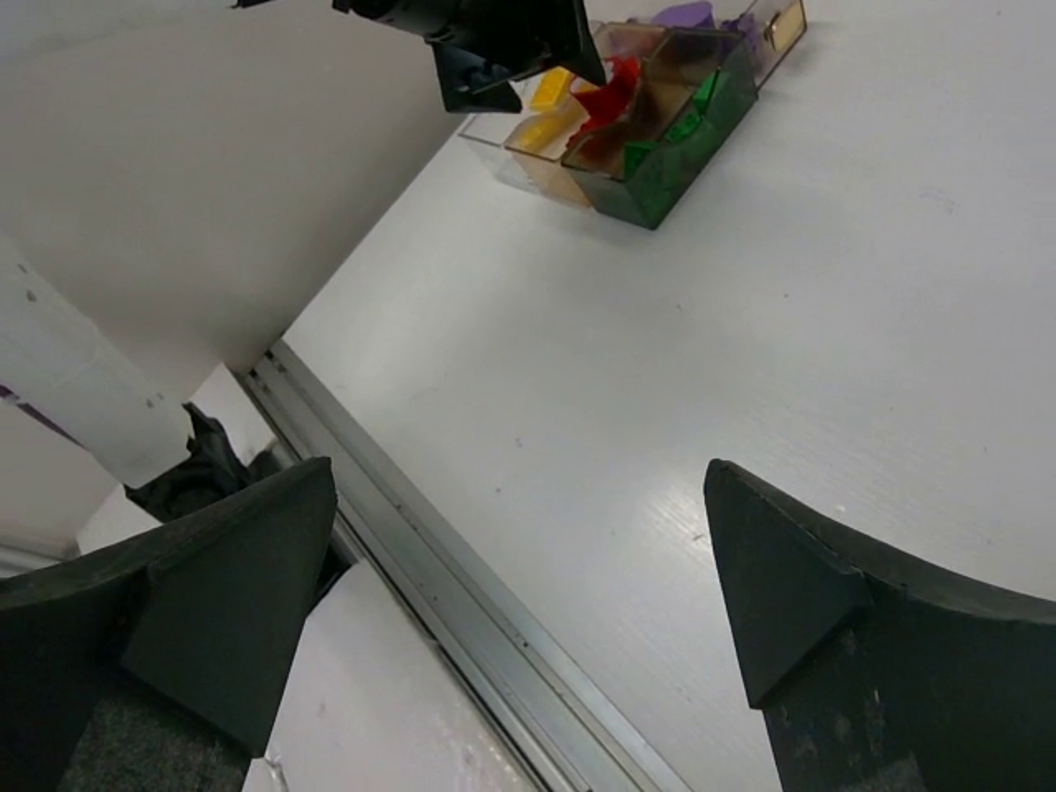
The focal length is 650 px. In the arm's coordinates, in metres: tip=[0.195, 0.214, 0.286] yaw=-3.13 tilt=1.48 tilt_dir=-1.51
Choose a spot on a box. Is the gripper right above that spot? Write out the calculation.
Box: at (652, 207)
Spot straight below the gripper: (785, 675)
Gap right in the image ≈ -0.028 m
Gap up in the image ≈ 0.353 m
Image right, in the arm's axes = (cos(yaw), sin(yaw)) = (cos(-3.13), sin(-3.13)) = (-1.000, -0.012)
Image up, in the arm's axes = (-sin(yaw), cos(yaw)) = (0.012, -1.000)
Move = gap right · image right + gap up · image up = -0.028 · (-1.000, -0.012) + 0.353 · (0.012, -1.000) = (0.032, -0.353) m
New position = tip + move = (0.195, 0.214) + (0.032, -0.353) = (0.227, -0.139) m
Length of the move = √(0.032² + (-0.353)²) = 0.354 m
Lined up (within 0.02 m)? 0.354 ≥ 0.02, so no
